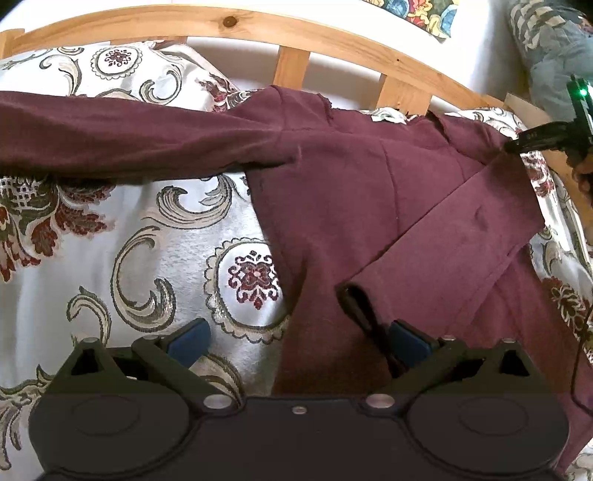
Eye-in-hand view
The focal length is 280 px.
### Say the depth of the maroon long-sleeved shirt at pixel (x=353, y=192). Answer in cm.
23.4 cm

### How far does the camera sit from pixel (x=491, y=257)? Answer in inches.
8.9 in

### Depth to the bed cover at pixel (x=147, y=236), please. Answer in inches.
6.8 in

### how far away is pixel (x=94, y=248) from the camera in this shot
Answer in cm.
15.0 cm

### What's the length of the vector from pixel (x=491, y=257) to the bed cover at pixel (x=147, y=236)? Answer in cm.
29.8 cm

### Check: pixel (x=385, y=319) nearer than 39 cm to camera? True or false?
True

